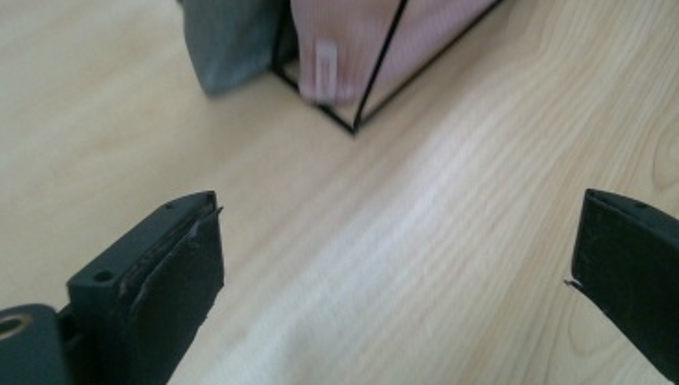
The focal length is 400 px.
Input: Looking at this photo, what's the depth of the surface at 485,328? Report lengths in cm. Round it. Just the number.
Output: 17
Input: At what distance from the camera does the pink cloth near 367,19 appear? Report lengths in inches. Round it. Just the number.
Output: 7
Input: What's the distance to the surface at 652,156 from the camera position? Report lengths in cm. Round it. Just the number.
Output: 21
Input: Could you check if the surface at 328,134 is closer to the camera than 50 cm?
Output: yep
